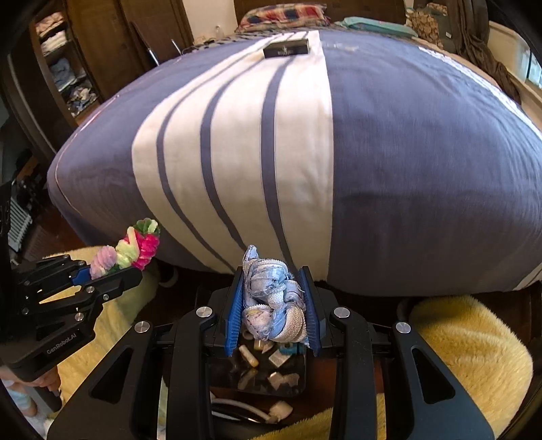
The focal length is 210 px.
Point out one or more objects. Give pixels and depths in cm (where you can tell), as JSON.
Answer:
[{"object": "wooden wardrobe", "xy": [67, 68]}, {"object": "dark bin", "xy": [271, 375], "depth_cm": 41.5}, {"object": "fluffy yellow rug", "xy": [474, 355]}]

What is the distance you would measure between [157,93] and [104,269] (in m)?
0.313

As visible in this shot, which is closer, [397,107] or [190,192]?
[397,107]

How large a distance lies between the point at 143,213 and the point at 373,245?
261mm

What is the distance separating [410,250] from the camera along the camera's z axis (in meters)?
0.156

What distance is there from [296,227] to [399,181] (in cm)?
9.1

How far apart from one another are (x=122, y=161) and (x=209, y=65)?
29.2 centimetres

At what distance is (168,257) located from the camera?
366 mm

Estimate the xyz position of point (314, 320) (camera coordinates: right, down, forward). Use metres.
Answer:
(0.017, 0.037, 0.072)

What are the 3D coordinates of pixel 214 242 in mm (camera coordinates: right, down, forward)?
(-67, 24, 244)

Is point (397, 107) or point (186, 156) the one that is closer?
point (397, 107)

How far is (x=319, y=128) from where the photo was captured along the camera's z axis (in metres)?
0.134

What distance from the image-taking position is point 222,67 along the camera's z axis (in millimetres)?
278

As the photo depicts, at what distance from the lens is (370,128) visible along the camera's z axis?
0.407 feet

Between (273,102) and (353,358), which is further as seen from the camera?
(273,102)

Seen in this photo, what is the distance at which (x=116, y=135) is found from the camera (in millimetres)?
208

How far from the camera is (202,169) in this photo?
16.6cm

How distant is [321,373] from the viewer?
38.8 centimetres
